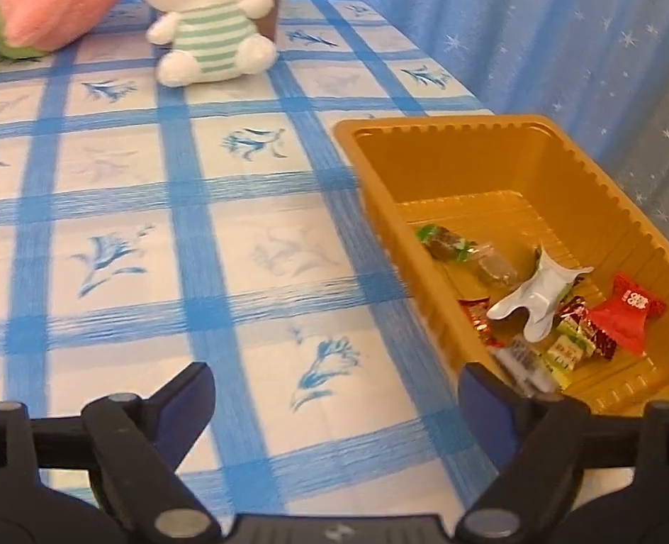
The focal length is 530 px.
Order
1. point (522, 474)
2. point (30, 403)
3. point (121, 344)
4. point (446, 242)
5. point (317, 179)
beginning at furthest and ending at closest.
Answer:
point (317, 179) → point (446, 242) → point (121, 344) → point (30, 403) → point (522, 474)

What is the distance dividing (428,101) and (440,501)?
0.410m

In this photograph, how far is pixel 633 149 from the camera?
1.044m

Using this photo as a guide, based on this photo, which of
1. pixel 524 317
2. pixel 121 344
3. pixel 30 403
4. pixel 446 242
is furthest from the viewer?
pixel 446 242

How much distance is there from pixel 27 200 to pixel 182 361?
0.182 meters

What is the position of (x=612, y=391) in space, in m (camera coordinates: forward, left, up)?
(0.319, -0.188, -0.083)

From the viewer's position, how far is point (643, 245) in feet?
1.144

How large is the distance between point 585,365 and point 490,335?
8.0cm

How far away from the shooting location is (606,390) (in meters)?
0.319

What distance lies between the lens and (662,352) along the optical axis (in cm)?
33.2

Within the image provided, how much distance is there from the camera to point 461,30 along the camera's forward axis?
772mm

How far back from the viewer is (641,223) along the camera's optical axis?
1.151 feet

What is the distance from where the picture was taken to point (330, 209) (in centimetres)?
39.4

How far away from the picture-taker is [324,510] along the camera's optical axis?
0.247 meters

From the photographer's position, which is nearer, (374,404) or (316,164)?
(374,404)

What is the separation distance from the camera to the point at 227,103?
46.5 cm

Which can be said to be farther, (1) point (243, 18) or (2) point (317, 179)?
(1) point (243, 18)

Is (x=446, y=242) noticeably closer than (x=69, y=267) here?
No

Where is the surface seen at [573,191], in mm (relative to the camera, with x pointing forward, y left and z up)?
(404, -198, 65)

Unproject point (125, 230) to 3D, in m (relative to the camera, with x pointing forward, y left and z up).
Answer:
(0.344, 0.143, 0.027)

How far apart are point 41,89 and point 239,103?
203 mm

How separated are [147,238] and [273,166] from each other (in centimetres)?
12.1

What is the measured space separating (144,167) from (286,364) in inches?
7.81
